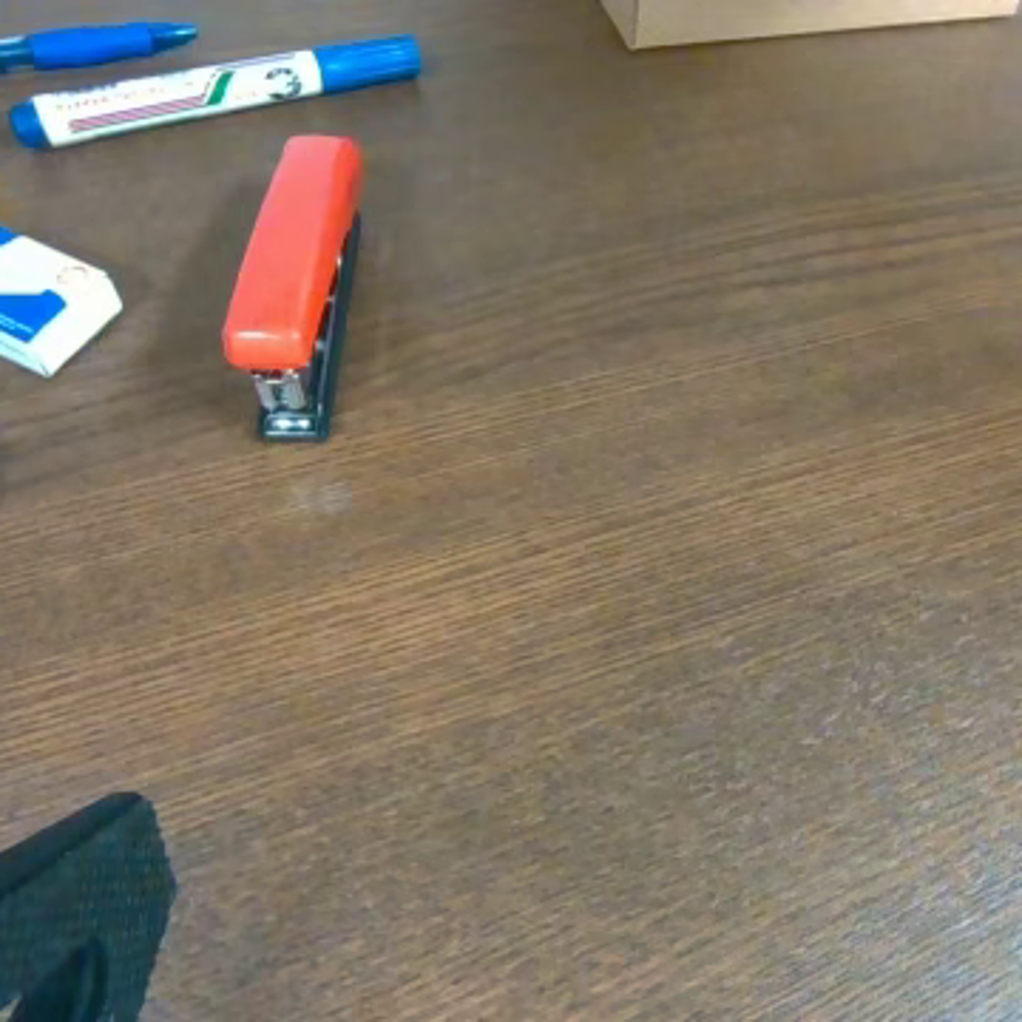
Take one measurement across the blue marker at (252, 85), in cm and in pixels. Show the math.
Real span ≈ 13.7 cm
Edges: (13, 127), (419, 57)
Span in pixels = √((419 - 13)² + (127 - 57)²) = 412 px
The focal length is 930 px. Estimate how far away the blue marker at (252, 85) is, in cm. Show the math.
Depth = focal length × real span / span in pixels = 930 × 13.7 / 412 = 30.9 cm
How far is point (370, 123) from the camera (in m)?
0.33
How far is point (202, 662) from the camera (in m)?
0.21
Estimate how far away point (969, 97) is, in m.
0.38
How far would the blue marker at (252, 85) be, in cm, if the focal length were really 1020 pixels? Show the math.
Depth = focal length × real span / span in pixels = 1020 × 13.7 / 412 = 33.9 cm
